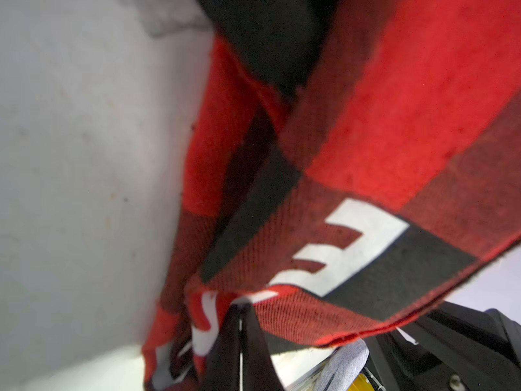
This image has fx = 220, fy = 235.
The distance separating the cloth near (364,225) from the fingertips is 6.3 cm.
